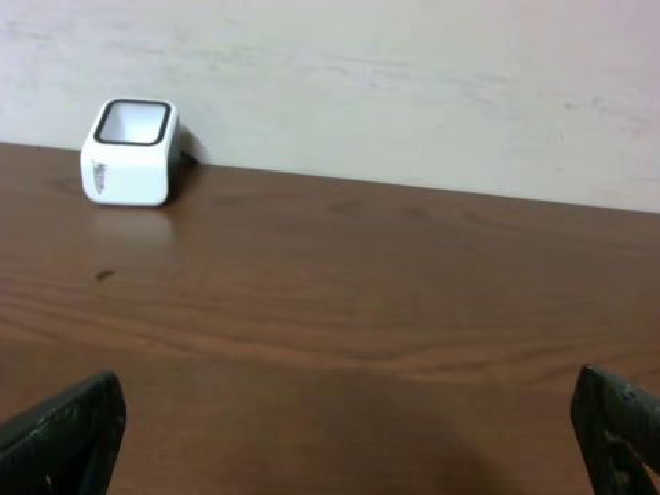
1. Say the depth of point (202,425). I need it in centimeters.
About 27.1 cm
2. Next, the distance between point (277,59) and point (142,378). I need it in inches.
About 15.7 in
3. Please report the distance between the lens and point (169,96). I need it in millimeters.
About 567 mm
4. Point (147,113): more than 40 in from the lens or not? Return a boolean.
False
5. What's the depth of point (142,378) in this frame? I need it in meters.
About 0.297 m
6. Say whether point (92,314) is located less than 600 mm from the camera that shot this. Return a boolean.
True
